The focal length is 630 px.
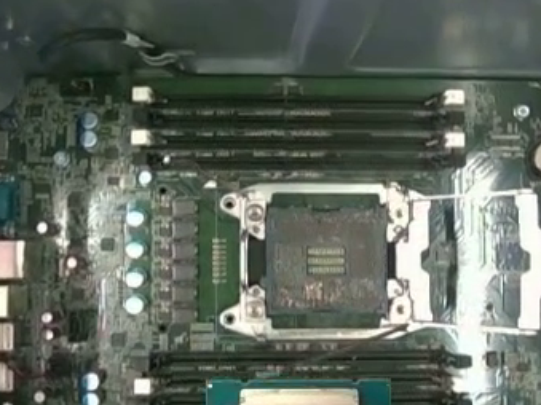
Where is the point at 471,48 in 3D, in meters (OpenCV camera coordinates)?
(0.089, -0.068, 0.280)

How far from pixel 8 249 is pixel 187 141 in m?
0.097

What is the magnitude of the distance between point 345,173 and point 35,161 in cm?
15.2

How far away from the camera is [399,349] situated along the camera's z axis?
1.013ft

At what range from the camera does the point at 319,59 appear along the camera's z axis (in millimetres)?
294

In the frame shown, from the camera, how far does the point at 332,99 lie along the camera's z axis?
31.5 centimetres

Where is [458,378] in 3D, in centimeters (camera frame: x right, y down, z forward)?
(8.8, 8.3, 29.4)

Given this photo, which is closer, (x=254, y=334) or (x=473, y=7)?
(x=473, y=7)

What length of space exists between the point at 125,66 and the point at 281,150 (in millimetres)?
85

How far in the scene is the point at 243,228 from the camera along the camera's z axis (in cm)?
30.7

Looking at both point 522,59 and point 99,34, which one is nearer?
point 99,34

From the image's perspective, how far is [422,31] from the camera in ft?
0.850

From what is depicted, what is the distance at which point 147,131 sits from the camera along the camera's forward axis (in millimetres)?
295

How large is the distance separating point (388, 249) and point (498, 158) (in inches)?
2.90

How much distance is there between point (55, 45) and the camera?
10.26 inches

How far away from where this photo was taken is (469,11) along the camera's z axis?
0.237m

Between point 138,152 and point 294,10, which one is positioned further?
point 138,152

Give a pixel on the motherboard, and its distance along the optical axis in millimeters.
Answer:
(78, 306), 303 millimeters

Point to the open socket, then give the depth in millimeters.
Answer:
[324,257], 308 millimeters
